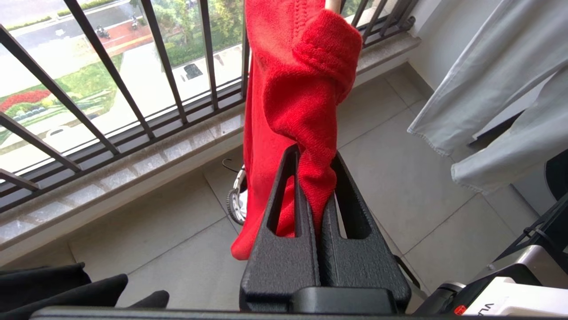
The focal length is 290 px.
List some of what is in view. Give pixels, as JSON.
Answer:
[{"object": "pale garment", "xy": [497, 89]}]

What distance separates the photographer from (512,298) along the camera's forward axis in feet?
1.363

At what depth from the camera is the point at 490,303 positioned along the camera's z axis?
1.435 ft
